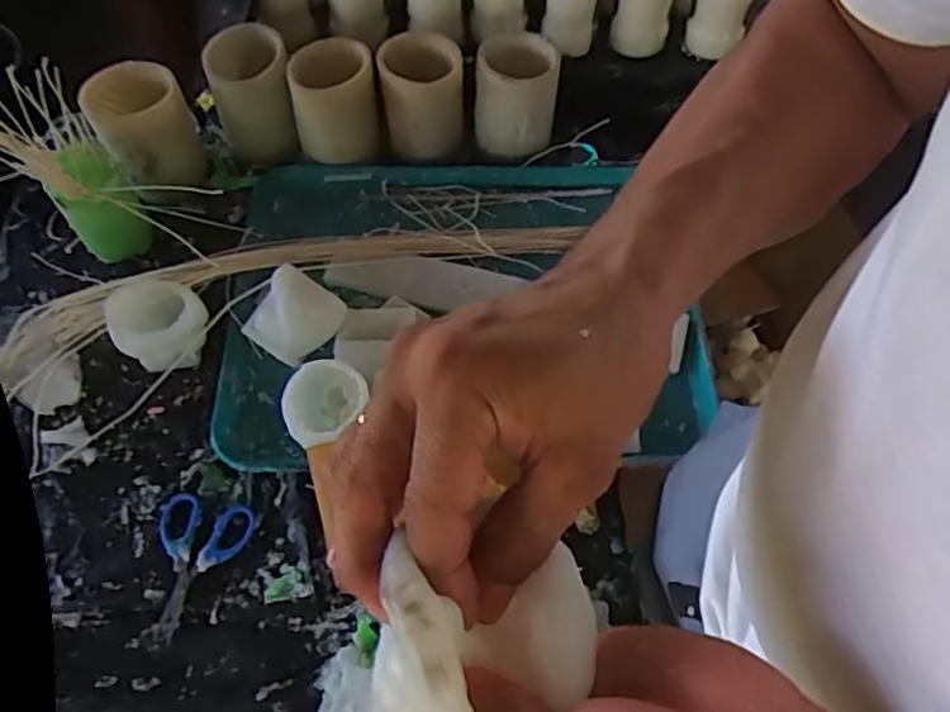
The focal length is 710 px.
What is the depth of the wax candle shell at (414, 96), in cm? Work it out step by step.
Edge pixels: (420, 32), (420, 161)
True size ≈ 14.2 cm
Size in pixels = 161 − 32 = 129 px
Depth = focal length × true size ÷ size in pixels = 710 × 14.2 ÷ 129 = 78.2 cm
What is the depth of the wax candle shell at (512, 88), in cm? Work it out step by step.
Edge pixels: (519, 31), (510, 160)
True size ≈ 14.2 cm
Size in pixels = √((519 − 510)² + (160 − 31)²) = 129 px
Depth = focal length × true size ÷ size in pixels = 710 × 14.2 ÷ 129 = 78.2 cm
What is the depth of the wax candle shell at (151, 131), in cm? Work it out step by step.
Edge pixels: (127, 60), (190, 186)
True size ≈ 14.7 cm
Size in pixels = √((190 − 127)² + (186 − 60)²) = 141 px
Depth = focal length × true size ÷ size in pixels = 710 × 14.7 ÷ 141 = 74.0 cm
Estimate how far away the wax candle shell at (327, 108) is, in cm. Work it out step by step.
Edge pixels: (333, 37), (332, 164)
True size ≈ 13.8 cm
Size in pixels = √((333 − 332)² + (164 − 37)²) = 127 px
Depth = focal length × true size ÷ size in pixels = 710 × 13.8 ÷ 127 = 77.1 cm
